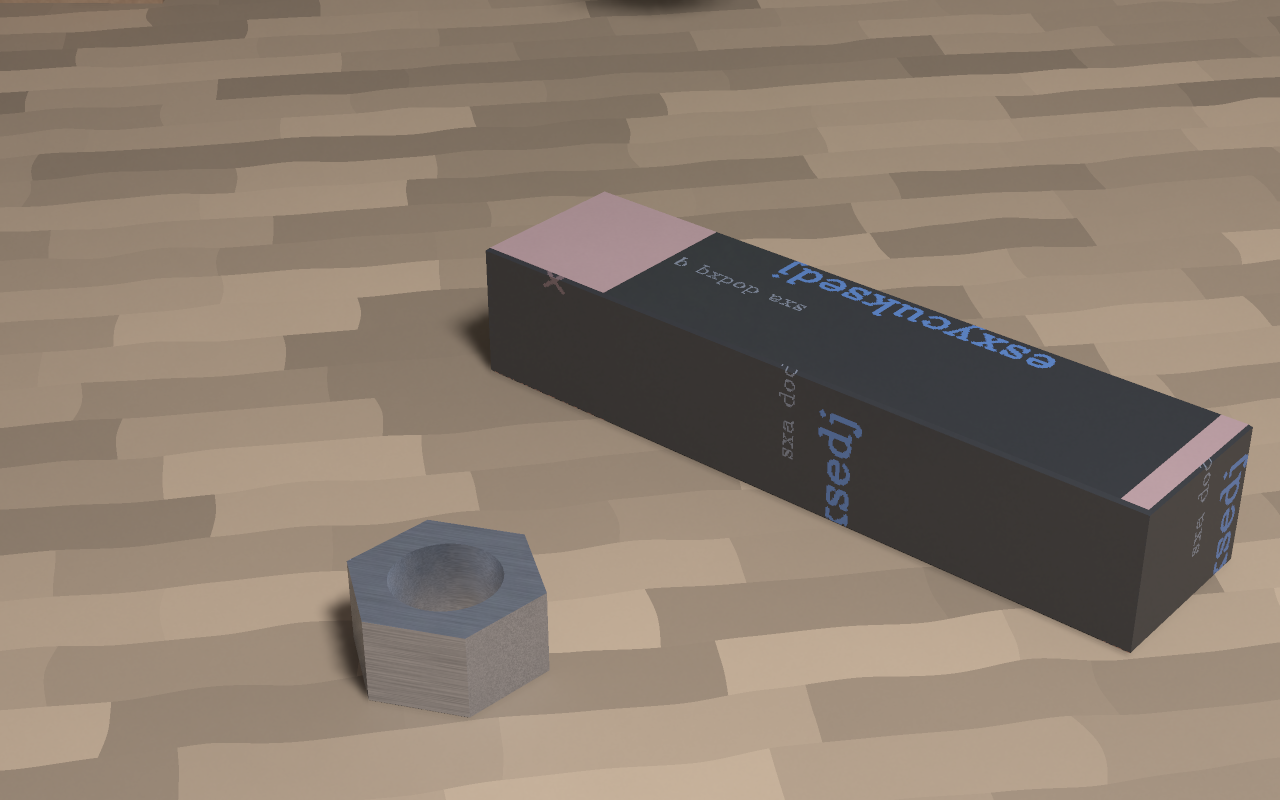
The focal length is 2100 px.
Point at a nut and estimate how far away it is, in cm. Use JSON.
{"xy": [448, 643], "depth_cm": 42.3}
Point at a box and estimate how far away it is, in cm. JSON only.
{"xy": [876, 413], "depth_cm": 47.0}
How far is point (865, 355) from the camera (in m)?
0.488
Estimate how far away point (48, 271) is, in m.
0.607
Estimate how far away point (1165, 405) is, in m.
0.467
